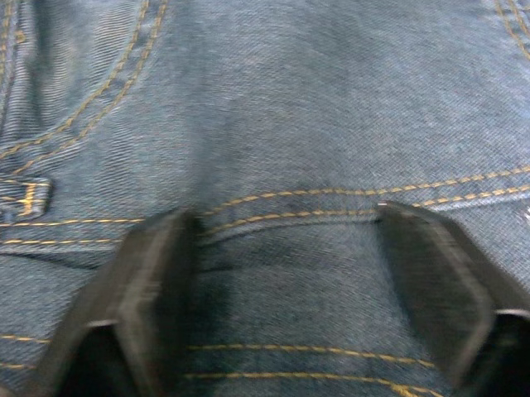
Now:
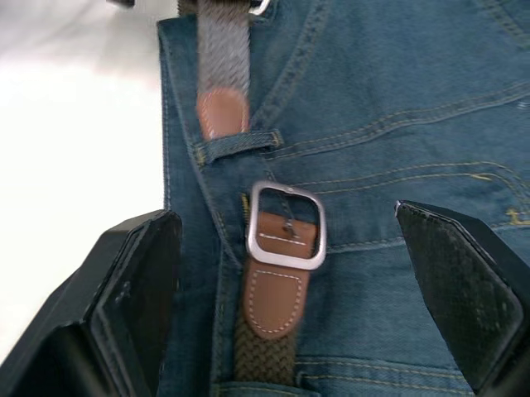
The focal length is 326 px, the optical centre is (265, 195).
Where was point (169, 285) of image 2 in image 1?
on the gripper
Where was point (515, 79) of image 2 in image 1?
out of view
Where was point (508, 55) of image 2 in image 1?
out of view
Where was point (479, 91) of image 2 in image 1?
out of view
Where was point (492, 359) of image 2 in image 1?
on the gripper
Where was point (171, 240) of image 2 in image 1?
on the gripper
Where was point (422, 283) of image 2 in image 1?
on the gripper
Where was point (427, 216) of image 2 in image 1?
on the gripper
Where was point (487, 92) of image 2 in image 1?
out of view
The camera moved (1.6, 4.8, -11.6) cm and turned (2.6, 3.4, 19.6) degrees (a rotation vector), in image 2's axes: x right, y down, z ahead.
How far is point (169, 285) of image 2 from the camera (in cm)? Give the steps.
Same point in image 1: it moves with the camera, so can't triangulate
Depth by eye ~ 8.4 cm
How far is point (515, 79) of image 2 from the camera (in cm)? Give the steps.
Same point in image 1: out of view, so can't triangulate
Depth by eye ~ 21.3 cm
